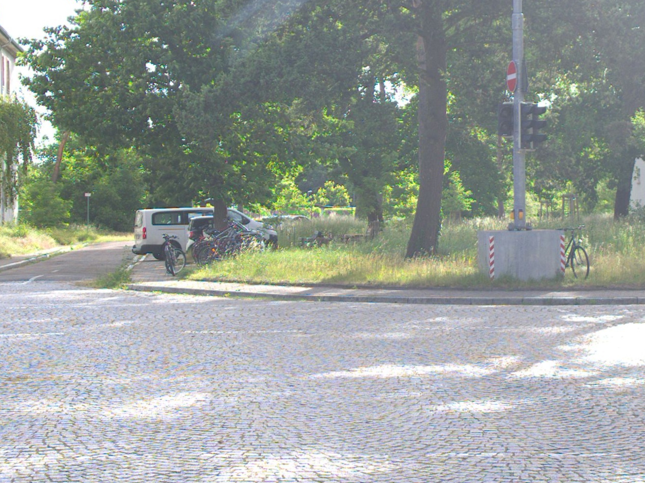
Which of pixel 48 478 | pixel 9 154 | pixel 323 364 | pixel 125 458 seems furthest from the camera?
pixel 9 154

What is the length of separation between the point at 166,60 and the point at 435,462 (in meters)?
39.0

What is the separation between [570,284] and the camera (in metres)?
30.5

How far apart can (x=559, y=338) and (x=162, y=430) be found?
9029mm

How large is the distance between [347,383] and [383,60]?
81.0ft

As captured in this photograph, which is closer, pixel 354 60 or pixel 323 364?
pixel 323 364

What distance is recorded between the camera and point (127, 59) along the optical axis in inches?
2047

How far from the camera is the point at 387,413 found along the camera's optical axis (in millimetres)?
12583

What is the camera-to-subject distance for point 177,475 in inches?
375

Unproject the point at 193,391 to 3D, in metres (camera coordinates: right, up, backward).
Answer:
(-1.08, -1.25, -13.98)

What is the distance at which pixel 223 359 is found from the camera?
17.0 metres

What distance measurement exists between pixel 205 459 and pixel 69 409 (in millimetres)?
2741

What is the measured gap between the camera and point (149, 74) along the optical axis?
2040 inches

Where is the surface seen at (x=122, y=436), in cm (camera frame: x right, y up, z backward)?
(-133, -129, -1113)

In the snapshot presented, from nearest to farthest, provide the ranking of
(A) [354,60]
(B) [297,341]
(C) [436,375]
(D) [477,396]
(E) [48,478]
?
(E) [48,478], (D) [477,396], (C) [436,375], (B) [297,341], (A) [354,60]

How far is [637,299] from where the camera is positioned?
2824cm

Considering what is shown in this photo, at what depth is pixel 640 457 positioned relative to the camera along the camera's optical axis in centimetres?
1057

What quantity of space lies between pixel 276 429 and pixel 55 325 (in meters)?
11.3

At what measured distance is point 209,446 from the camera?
1071 centimetres

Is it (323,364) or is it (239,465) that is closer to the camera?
(239,465)

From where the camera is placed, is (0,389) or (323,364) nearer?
(0,389)

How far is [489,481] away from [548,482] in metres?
0.34

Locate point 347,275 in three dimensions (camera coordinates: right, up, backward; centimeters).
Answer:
(50, -69, -3351)
